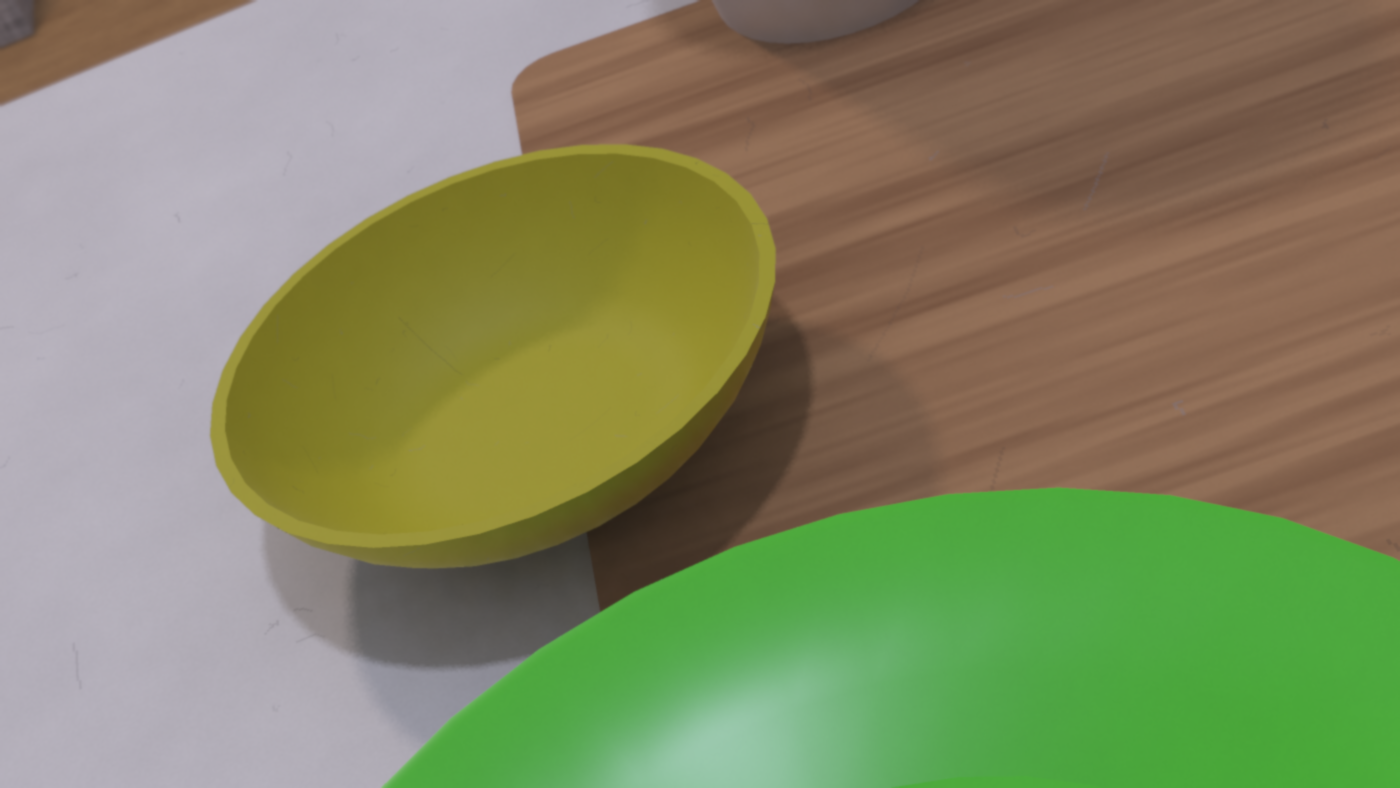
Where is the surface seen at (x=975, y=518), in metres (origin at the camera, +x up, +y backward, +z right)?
(-0.019, -0.334, 0.043)

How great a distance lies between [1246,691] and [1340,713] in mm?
14

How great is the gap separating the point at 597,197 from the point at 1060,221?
0.092 m

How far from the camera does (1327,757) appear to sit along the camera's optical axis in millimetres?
293

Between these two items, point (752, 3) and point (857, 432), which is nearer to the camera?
point (857, 432)

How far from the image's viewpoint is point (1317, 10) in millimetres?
440

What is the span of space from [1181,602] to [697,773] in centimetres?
7.7

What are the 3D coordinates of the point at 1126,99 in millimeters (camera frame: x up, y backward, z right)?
(60, -437, 87)

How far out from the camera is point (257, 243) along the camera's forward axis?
1.634ft

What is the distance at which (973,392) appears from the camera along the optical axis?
38.5 centimetres

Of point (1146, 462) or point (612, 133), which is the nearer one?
point (1146, 462)

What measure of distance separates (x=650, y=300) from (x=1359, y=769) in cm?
17.9

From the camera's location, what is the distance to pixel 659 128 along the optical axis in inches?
18.94

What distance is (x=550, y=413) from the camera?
41.0 centimetres

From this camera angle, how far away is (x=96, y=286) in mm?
505

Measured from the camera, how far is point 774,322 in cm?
41.7
